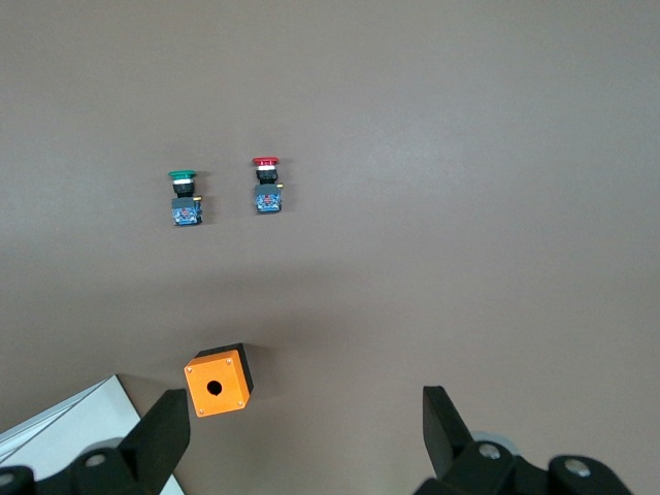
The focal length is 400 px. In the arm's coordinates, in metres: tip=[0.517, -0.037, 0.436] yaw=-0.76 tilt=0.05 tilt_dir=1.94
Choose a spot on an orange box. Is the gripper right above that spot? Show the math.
Orange box: at (217, 381)
Going straight down, the gripper lands at: (336, 260)
Error right in the picture ≈ -0.170 m
Error up in the picture ≈ -0.163 m
Picture right, in the arm's axes = (cos(yaw), sin(yaw)) = (cos(-0.76), sin(-0.76)) = (0.725, -0.689)
Picture up, in the arm's axes = (-sin(yaw), cos(yaw)) = (0.689, 0.725)
Move = error right · picture right + error up · picture up = -0.170 · (0.725, -0.689) + (-0.163) · (0.689, 0.725) = (-0.236, -0.001) m
New position = tip + move = (0.517, -0.037) + (-0.236, -0.001) = (0.281, -0.038) m
Length of the move = √((-0.236)² + (-0.001)²) = 0.236 m
Lined up (within 0.02 m)? 0.236 ≥ 0.02, so no
